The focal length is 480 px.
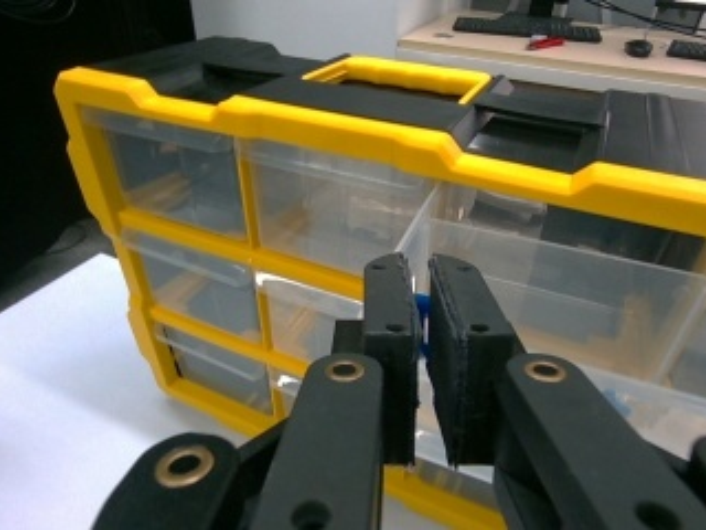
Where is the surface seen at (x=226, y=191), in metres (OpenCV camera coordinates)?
(-0.080, -0.047, 0.310)

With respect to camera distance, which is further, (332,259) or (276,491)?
(332,259)

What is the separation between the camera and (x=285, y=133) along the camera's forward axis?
0.254 meters

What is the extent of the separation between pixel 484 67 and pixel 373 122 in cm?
119.4

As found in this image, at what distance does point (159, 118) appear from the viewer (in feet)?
0.934

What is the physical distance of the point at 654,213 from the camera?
186mm

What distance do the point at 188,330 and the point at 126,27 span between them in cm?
138.9

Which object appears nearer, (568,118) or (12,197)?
(568,118)

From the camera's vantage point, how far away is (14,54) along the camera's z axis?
4.200ft

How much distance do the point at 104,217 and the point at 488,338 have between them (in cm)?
35.8

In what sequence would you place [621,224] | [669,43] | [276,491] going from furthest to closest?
1. [669,43]
2. [621,224]
3. [276,491]

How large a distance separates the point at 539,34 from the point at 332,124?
4.667ft

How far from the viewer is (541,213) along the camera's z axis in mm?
220

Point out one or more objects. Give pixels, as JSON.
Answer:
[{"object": "clear plastic drawer", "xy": [581, 301]}]

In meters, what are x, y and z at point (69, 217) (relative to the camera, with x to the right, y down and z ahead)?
(-0.903, -0.151, 1.567)

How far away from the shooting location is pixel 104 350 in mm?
546

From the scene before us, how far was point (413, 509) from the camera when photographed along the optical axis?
1.285 feet

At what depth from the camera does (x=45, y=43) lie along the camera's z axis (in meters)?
1.317
